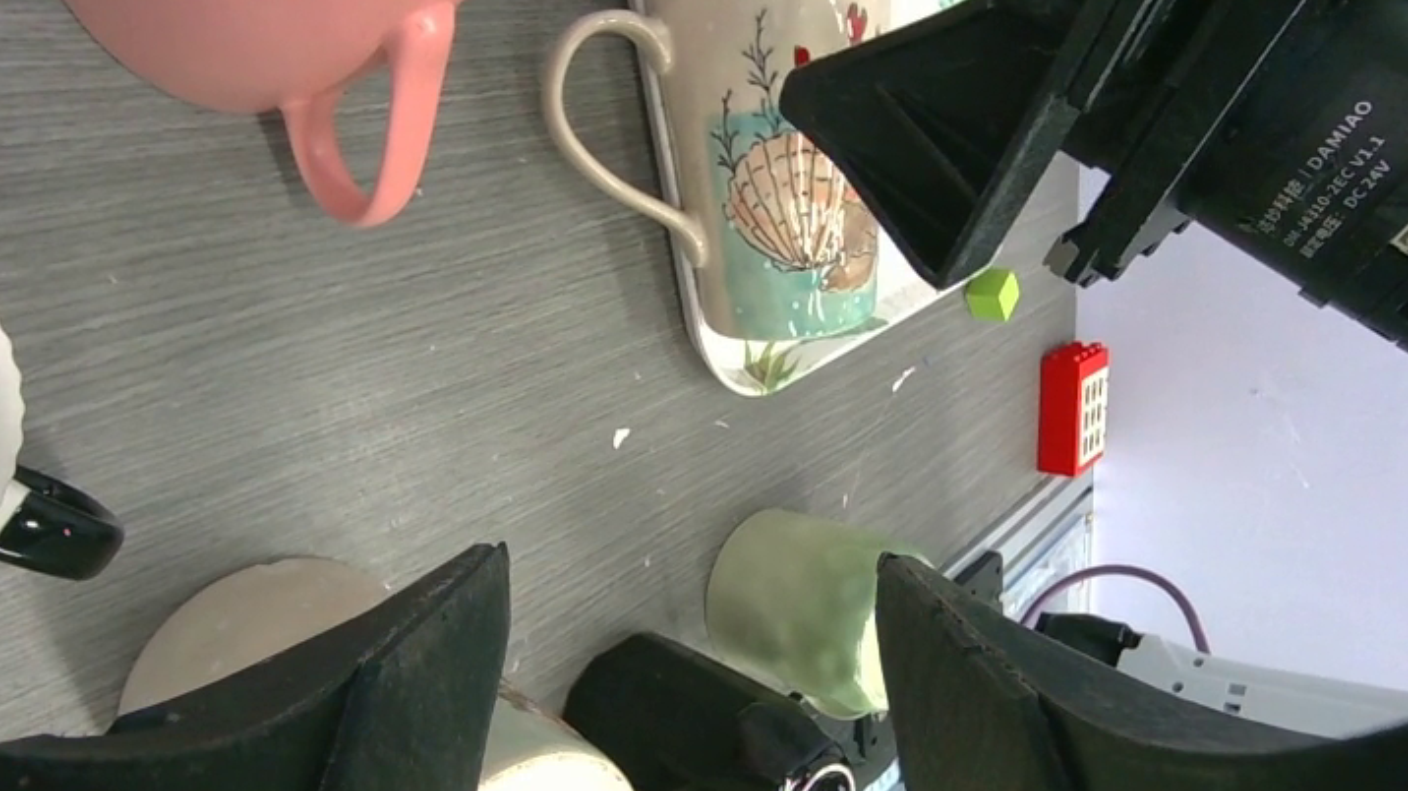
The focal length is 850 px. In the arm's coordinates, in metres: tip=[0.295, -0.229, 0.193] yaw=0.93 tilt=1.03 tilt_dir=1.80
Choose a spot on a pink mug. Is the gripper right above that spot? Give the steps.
Pink mug: at (248, 46)
Where the gripper would land: (287, 453)
Error right in the picture ≈ -0.026 m
Error up in the picture ≈ 0.104 m
Picture right, in the arm's axes = (cos(yaw), sin(yaw)) = (cos(0.93), sin(0.93)) = (0.598, 0.802)
Picture up, in the arm's axes = (-sin(yaw), cos(yaw)) = (-0.802, 0.598)
Move = error right * picture right + error up * picture up = -0.026 * (0.598, 0.802) + 0.104 * (-0.802, 0.598) = (-0.099, 0.041) m
Target = tip + move = (0.295, -0.229) + (-0.099, 0.041) = (0.196, -0.188) m
Length of the move = sqrt((-0.099)^2 + 0.041^2) = 0.107 m
Lined up (within 0.02 m)? 0.107 >= 0.02, so no
